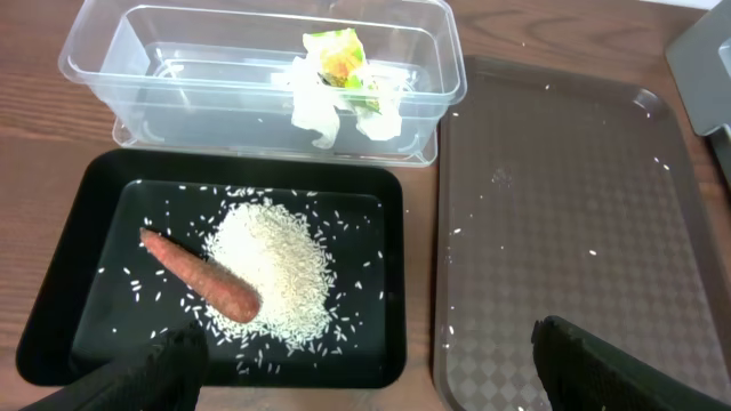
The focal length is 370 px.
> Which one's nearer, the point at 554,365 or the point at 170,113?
point at 554,365
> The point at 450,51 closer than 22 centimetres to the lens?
No.
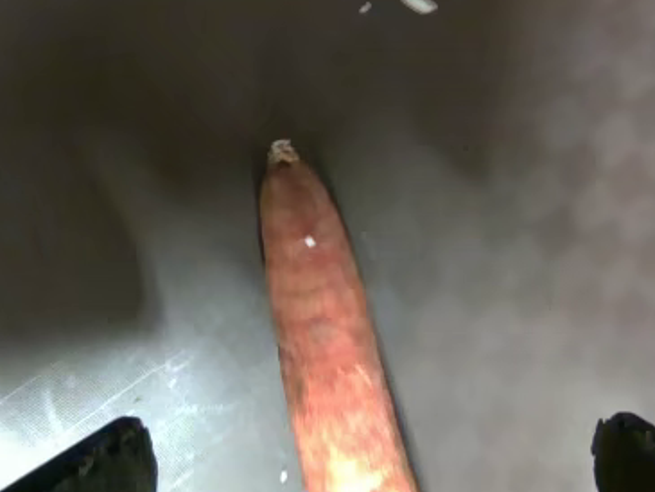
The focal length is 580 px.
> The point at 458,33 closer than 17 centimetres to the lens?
Yes.
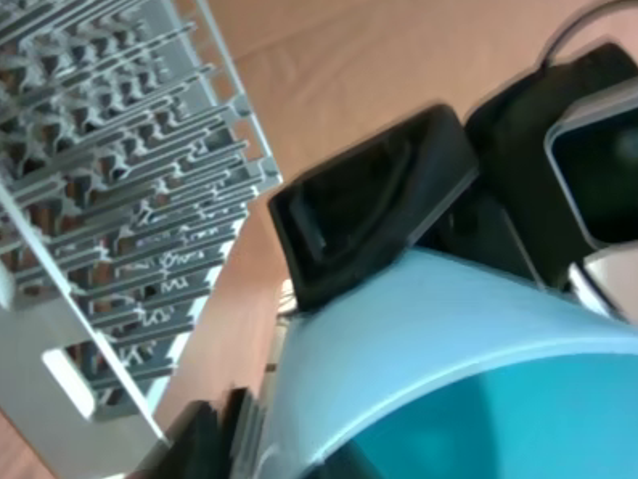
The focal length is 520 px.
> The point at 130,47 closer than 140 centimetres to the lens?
Yes.
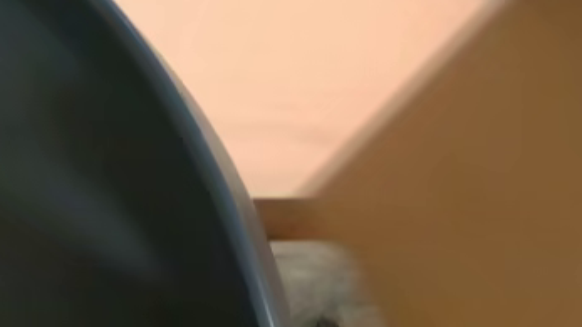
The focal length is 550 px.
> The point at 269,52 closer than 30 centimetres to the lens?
No.
